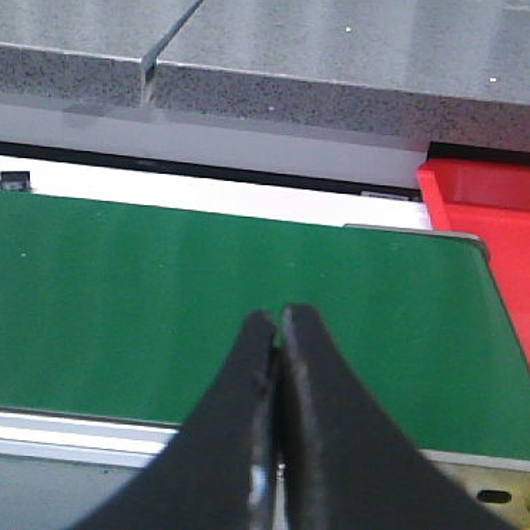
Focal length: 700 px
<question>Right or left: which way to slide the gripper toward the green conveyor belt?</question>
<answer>Left</answer>
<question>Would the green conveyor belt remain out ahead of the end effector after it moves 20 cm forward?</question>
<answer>No</answer>
